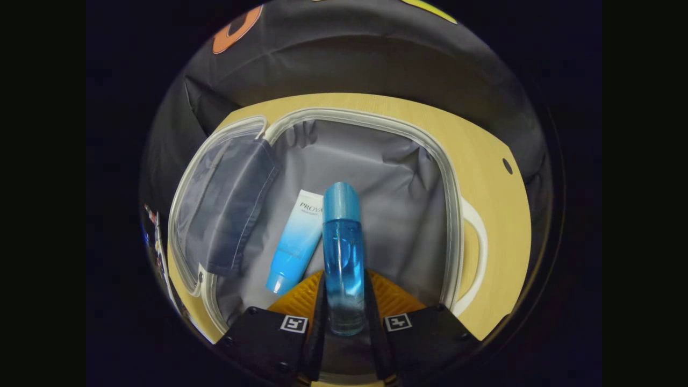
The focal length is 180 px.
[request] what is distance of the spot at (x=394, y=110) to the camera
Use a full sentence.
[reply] The z-distance from the camera to the spot at (x=394, y=110) is 34.7cm.
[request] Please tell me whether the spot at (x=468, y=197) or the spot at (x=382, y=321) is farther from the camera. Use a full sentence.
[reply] Checking the spot at (x=468, y=197) against the spot at (x=382, y=321), the farther from the camera turns out to be the spot at (x=468, y=197).
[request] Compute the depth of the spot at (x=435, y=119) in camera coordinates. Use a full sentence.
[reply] Relative to the camera, the spot at (x=435, y=119) sits at a depth of 33.0cm.
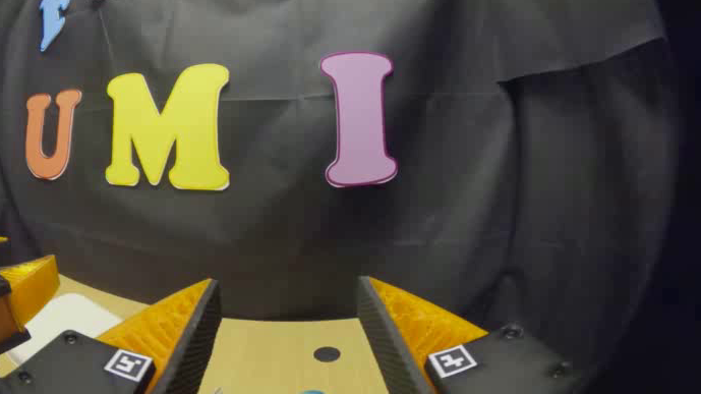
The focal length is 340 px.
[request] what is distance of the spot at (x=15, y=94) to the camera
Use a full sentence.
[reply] The z-distance from the camera to the spot at (x=15, y=94) is 64.5cm.
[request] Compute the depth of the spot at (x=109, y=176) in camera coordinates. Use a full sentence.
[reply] Relative to the camera, the spot at (x=109, y=176) sits at a depth of 68.0cm.
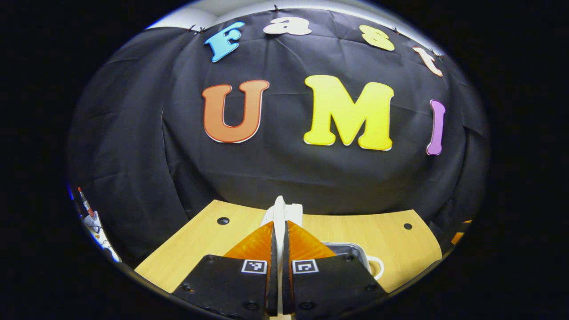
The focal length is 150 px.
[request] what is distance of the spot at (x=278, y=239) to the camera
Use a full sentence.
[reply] The z-distance from the camera to the spot at (x=278, y=239) is 9.9cm.
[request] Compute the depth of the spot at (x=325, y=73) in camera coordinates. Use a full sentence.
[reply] Relative to the camera, the spot at (x=325, y=73) sits at a depth of 40.1cm.
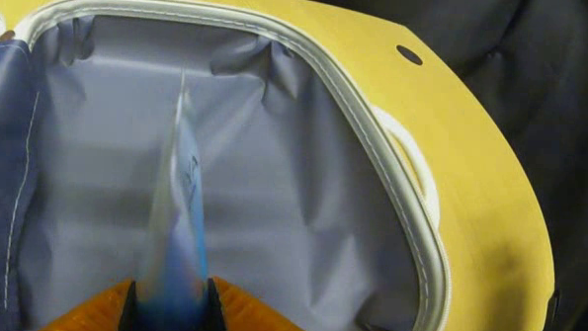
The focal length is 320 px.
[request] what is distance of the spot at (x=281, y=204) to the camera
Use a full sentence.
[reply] The z-distance from the camera to the spot at (x=281, y=204) is 20.0cm.
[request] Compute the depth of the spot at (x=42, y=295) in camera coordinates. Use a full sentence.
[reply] Relative to the camera, the spot at (x=42, y=295) sits at a depth of 9.4cm.
